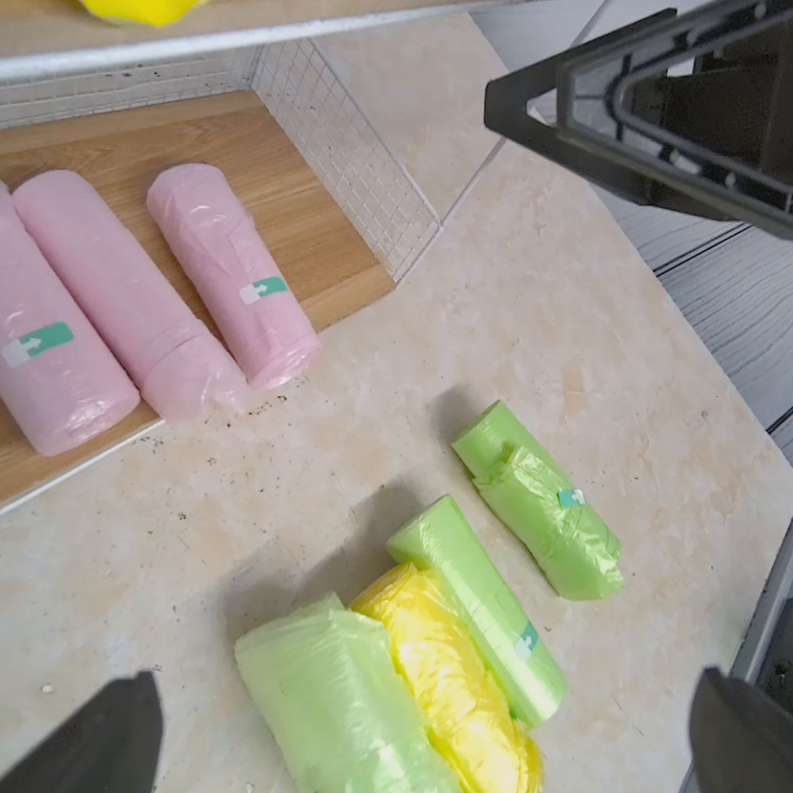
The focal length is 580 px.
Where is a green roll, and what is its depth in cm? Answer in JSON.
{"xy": [438, 544], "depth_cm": 34.2}
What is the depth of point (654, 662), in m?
0.441
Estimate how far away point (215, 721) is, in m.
0.284
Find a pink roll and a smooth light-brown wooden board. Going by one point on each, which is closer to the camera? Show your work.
Pink roll: pixel (200, 214), depth ≈ 33.7 cm
Smooth light-brown wooden board: pixel (224, 131), depth ≈ 43.0 cm
Depths: 33.7 < 43.0
Answer: pink roll
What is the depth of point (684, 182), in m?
0.151
